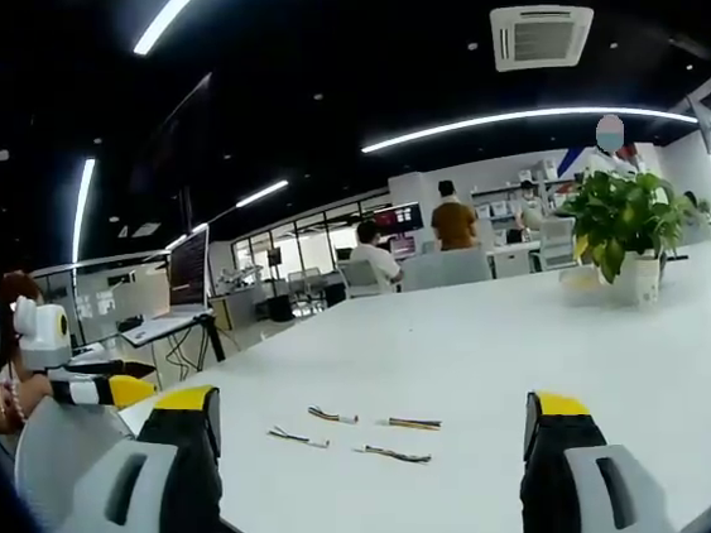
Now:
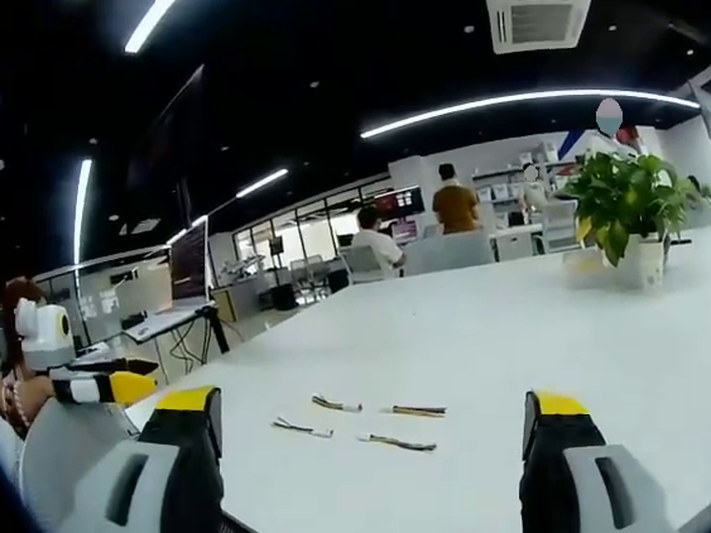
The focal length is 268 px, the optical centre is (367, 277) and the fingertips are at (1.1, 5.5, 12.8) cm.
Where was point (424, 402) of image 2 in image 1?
[420, 415]
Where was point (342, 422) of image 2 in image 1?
[339, 433]
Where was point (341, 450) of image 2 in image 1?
[337, 460]
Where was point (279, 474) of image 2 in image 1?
[275, 482]
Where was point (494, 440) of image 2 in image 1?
[490, 452]
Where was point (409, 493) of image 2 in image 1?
[405, 502]
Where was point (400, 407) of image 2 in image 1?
[396, 420]
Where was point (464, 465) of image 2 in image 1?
[459, 476]
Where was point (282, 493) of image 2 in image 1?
[278, 500]
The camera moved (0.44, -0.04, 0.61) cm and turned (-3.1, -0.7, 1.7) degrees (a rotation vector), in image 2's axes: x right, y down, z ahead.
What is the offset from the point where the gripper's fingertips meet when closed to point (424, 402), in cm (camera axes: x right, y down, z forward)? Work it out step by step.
Same point in image 1: (420, 415)
Lens distortion: too large to triangulate
Depth ~ 31.3 cm
Right of the camera ~ 7.4 cm
Down from the camera ~ 16.1 cm
From the fingertips = (right, down, depth) - fingertips = (7.4, 16.1, 31.3) - (1.1, 5.5, 12.8) = (6.3, 10.6, 18.5) cm
If I closed now, would that point be between the fingertips? no
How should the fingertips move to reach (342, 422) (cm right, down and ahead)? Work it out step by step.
Same point in image 1: (339, 433)
Lens distortion: too large to triangulate
Depth ~ 30.6 cm
Right of the camera ~ -3.2 cm
Down from the camera ~ 18.6 cm
From the fingertips = (right, down, depth) - fingertips = (-3.2, 18.6, 30.6) - (1.1, 5.5, 12.8) = (-4.3, 13.1, 17.8) cm
If I closed now, would that point be between the fingertips? no
